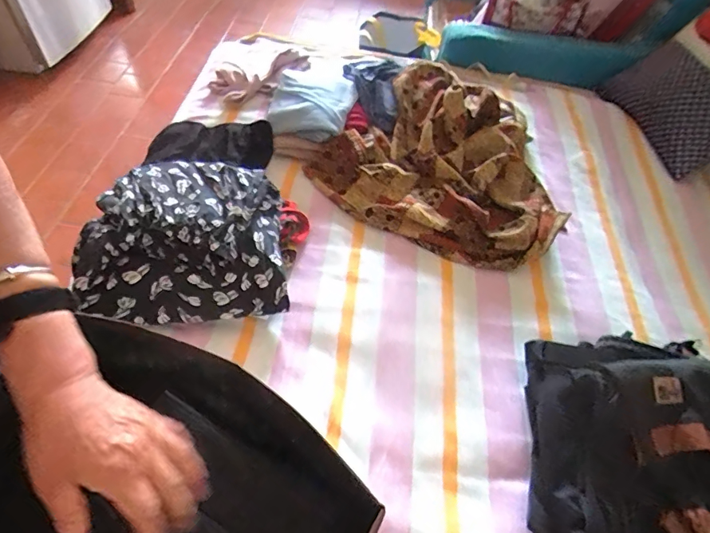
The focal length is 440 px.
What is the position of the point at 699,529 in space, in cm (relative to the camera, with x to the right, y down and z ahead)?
(36.3, 27.7, 46.9)

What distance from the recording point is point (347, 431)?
608mm

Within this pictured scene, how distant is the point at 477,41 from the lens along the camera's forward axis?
1.171 metres

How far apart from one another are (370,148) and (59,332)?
0.665 metres

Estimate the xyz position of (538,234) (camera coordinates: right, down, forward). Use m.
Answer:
(0.326, -0.058, 0.792)

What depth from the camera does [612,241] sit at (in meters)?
0.843

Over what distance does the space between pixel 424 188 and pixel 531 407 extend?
42.5 cm

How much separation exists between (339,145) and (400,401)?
1.639ft

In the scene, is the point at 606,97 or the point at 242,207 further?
the point at 606,97

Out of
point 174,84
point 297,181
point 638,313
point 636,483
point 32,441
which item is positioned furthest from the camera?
point 174,84

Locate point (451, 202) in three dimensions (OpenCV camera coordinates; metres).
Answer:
(0.175, -0.116, 0.804)

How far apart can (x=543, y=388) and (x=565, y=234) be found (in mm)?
359

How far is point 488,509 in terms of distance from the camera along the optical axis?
0.562 m

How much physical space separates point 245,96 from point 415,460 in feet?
2.719

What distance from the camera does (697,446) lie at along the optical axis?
50.8 cm

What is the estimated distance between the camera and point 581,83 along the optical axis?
3.561 feet

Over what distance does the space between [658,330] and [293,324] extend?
593mm

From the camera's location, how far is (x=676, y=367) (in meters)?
0.569

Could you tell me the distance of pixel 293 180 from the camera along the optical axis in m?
0.876

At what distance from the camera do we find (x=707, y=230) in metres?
0.817

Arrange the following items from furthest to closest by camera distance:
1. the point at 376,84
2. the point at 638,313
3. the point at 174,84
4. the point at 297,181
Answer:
the point at 174,84
the point at 376,84
the point at 297,181
the point at 638,313

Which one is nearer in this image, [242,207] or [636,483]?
[636,483]

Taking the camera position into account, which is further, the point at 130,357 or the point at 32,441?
the point at 130,357
